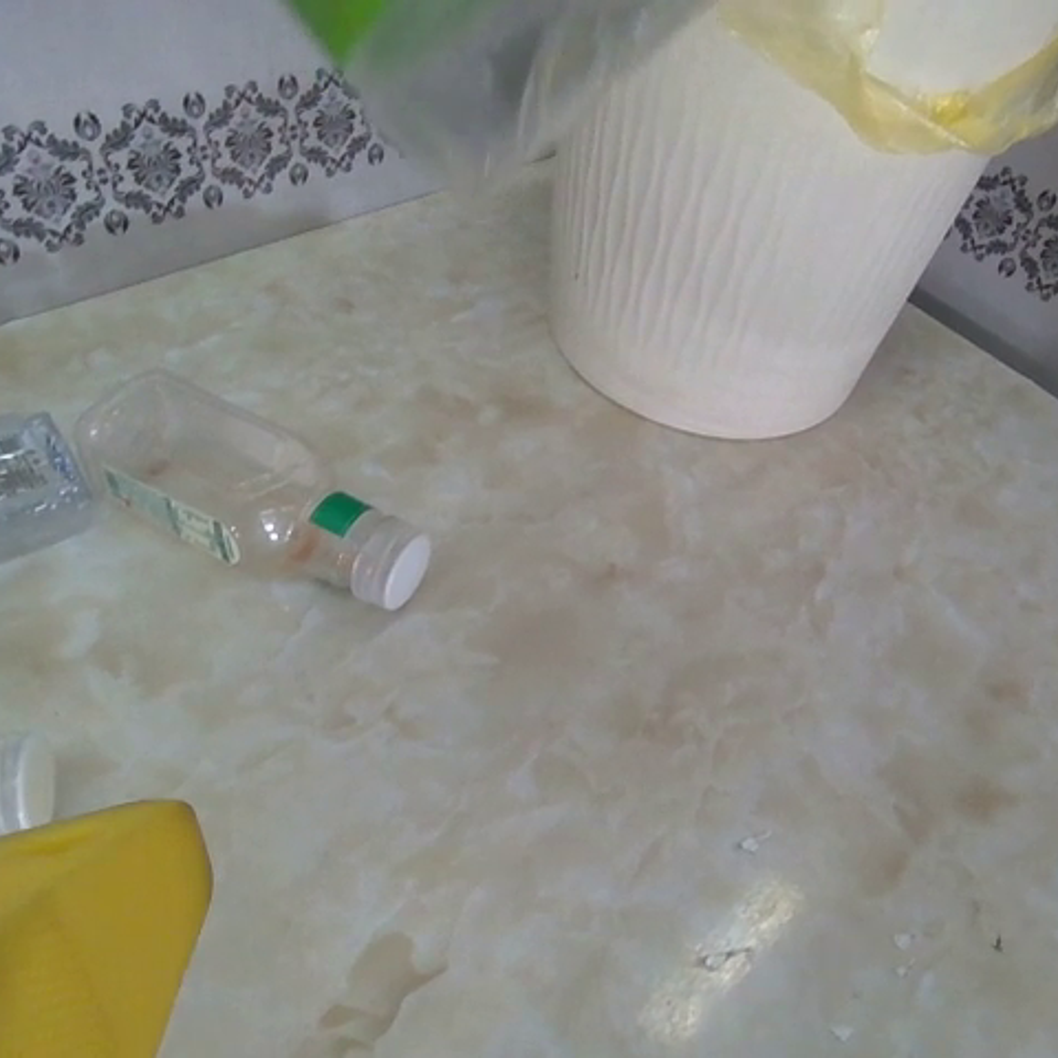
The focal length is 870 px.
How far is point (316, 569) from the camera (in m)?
0.395
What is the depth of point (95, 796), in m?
0.337
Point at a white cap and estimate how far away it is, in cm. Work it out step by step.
Pixel: (389, 567)
Endpoints: (371, 602), (409, 525)
Span in pixels = √((409 − 371)² + (602 − 525)²) = 86 px
Real span ≈ 3.8 cm
Distance = focal length × real span / span in pixels = 870 × 3.8 / 86 = 38.4 cm
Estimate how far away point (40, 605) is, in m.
0.385
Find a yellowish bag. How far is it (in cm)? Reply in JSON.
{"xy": [825, 42], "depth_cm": 32.6}
